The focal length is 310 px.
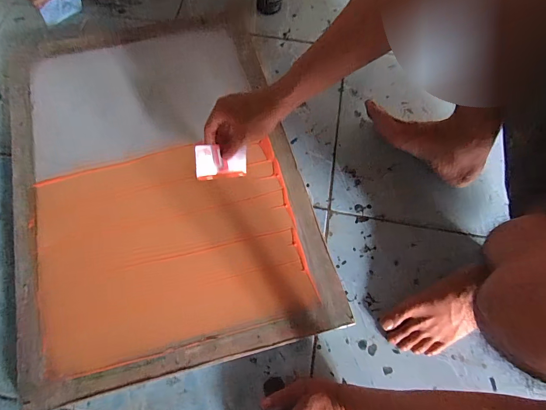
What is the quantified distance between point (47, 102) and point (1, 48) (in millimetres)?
245

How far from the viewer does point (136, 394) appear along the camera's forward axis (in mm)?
445

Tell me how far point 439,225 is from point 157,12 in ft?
2.64

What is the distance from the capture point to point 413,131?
60.5cm

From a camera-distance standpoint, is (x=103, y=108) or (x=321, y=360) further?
(x=103, y=108)

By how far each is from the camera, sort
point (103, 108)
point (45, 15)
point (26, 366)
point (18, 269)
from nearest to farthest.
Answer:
point (26, 366) → point (18, 269) → point (103, 108) → point (45, 15)

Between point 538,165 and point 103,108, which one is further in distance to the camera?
point 103,108

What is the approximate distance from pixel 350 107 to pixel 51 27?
711 millimetres

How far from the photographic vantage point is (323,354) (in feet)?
1.64

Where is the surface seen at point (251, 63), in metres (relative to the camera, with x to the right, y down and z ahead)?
(-0.052, -0.316, 0.723)

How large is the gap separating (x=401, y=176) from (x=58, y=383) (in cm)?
68.2

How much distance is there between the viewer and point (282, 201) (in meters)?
0.56

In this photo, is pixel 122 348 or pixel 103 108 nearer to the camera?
pixel 122 348

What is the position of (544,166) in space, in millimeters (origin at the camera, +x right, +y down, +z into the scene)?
(324, -44, 419)

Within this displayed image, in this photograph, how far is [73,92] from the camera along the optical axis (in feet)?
2.03

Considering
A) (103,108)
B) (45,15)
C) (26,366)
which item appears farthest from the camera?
(45,15)

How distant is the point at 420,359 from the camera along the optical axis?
511 mm

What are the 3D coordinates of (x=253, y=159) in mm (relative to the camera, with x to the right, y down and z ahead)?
(-39, -84, 595)

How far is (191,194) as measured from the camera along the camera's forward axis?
21.96 inches

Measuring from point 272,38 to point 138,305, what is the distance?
2.133ft

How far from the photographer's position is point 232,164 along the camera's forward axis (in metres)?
0.52

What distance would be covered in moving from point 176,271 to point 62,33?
0.64 m

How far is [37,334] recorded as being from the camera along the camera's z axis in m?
0.43
